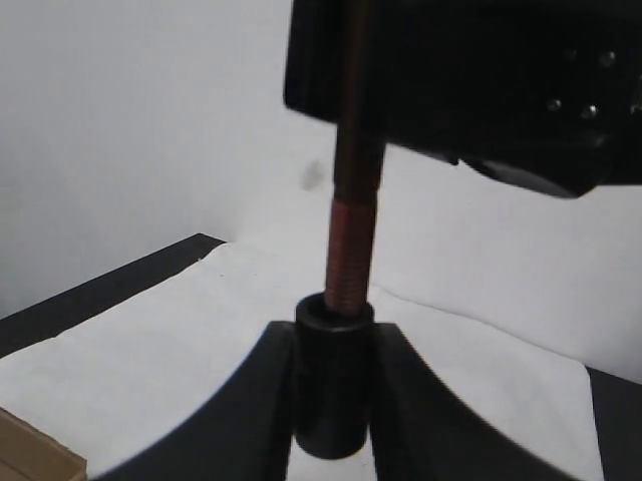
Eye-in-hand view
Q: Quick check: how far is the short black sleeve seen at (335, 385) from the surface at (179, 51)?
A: 77.4 cm.
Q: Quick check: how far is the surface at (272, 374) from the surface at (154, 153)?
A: 84.8 cm.
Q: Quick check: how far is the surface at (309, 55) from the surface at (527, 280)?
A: 67.7 cm.
